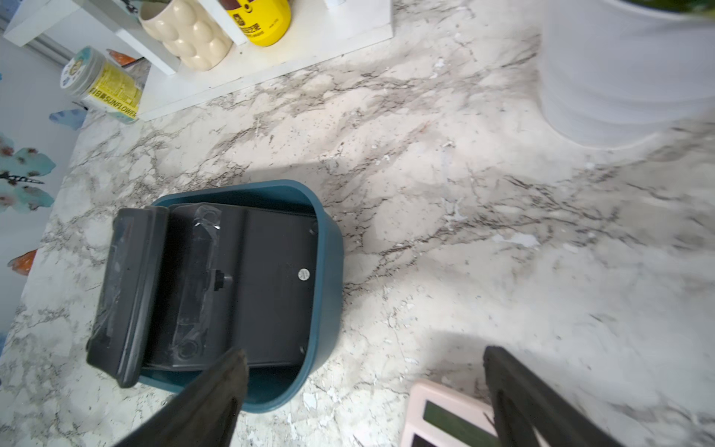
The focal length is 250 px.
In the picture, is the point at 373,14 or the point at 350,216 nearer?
the point at 350,216

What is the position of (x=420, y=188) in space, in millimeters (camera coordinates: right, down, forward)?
(59, -30, 240)

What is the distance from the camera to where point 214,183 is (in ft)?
1.14

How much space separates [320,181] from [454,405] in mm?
223

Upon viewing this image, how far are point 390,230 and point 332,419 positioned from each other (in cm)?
16.3

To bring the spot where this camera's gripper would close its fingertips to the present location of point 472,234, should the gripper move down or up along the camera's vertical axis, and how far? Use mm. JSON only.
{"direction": "up", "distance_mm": 41}

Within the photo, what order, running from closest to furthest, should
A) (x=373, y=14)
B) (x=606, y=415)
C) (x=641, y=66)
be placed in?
(x=641, y=66), (x=606, y=415), (x=373, y=14)

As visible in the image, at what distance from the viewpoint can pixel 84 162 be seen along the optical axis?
0.51 m

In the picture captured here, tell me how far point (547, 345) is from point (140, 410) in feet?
1.41

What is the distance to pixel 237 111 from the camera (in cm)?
37.0

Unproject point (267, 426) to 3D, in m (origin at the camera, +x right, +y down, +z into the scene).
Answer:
(-0.086, 0.179, 0.235)

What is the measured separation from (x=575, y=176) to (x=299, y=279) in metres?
0.23

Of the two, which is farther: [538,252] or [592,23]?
[538,252]

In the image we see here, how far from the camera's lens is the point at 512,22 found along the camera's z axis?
249 millimetres

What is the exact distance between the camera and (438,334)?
204 millimetres

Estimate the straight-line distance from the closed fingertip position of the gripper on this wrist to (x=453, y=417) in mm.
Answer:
104

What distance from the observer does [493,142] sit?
226 mm

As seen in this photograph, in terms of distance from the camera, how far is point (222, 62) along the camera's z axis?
1.277 feet

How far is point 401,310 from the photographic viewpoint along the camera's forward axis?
219mm

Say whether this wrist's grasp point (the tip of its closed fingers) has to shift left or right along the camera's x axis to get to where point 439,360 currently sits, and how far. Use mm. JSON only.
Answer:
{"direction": "right", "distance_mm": 63}

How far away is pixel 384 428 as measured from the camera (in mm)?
201

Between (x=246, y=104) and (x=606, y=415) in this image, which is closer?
(x=606, y=415)

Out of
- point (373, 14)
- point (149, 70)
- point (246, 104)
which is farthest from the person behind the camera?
point (149, 70)

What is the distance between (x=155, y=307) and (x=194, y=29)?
1.173 feet

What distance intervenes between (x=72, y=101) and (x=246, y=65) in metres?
0.55

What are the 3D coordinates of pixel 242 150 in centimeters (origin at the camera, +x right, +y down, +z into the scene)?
(-16.2, -9.3, 34.5)

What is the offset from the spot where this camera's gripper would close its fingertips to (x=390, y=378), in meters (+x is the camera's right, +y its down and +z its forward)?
(0.025, 0.071, 0.113)
